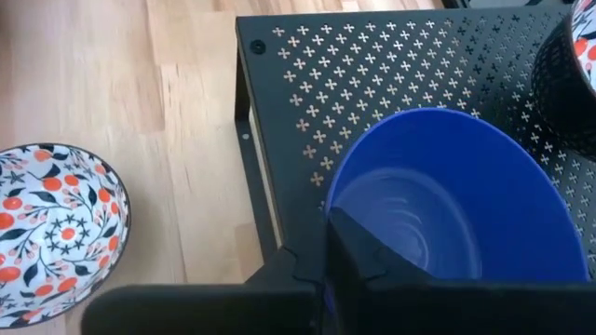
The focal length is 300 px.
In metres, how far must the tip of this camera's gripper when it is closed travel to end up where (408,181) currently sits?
0.061

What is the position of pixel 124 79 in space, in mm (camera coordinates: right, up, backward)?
(-170, 90, -298)

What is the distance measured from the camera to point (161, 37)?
0.319 meters

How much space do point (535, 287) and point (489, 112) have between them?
0.204 m

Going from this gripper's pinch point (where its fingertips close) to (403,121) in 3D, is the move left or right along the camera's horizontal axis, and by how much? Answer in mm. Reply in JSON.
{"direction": "right", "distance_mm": 36}

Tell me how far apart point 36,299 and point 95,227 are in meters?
0.059

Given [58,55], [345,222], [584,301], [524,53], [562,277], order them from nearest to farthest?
[584,301]
[345,222]
[562,277]
[524,53]
[58,55]

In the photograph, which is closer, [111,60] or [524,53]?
[524,53]

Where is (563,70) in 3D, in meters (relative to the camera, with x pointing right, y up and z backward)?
(0.147, 0.055, -0.164)

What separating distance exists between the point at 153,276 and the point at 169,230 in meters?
0.040

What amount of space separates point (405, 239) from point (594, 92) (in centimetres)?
12.4

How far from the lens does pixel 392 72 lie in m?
0.196

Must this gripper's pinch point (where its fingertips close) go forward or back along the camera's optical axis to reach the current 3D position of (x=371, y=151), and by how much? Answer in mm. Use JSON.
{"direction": "forward", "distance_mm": 24}

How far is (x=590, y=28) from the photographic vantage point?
0.197 metres

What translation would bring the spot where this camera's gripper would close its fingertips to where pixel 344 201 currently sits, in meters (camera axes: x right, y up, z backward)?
(0.011, 0.004, -0.028)

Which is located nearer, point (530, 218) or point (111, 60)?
point (530, 218)

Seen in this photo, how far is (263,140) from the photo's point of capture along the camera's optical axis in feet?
0.541

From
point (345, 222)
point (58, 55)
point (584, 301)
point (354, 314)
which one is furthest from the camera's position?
point (58, 55)

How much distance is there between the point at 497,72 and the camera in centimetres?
21.6

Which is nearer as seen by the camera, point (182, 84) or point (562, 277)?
point (562, 277)

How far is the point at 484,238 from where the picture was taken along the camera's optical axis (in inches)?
5.67

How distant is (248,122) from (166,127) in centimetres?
7.9

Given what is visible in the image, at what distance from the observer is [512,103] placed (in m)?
0.210

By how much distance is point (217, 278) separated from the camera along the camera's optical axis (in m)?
0.264

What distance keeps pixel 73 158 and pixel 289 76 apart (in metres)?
0.175

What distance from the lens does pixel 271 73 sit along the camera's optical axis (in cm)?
17.7

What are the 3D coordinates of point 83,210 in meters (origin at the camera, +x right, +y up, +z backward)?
(-0.175, -0.034, -0.247)
